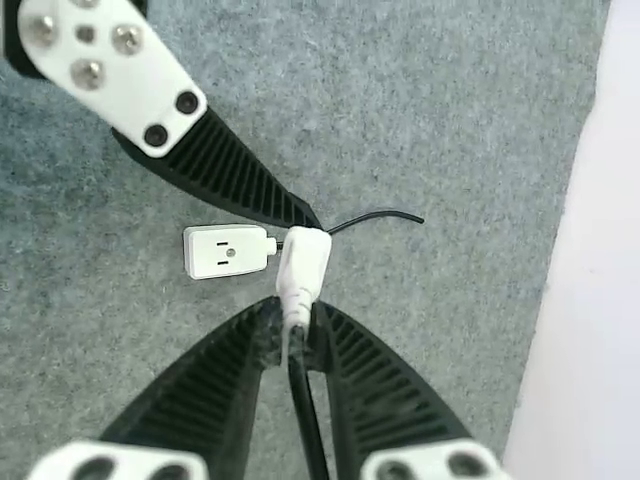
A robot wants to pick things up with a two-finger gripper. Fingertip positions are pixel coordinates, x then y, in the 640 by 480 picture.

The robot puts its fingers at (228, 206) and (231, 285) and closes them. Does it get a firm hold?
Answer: No

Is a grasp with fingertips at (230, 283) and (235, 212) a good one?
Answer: No

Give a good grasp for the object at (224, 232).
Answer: [[164, 278], [285, 222]]

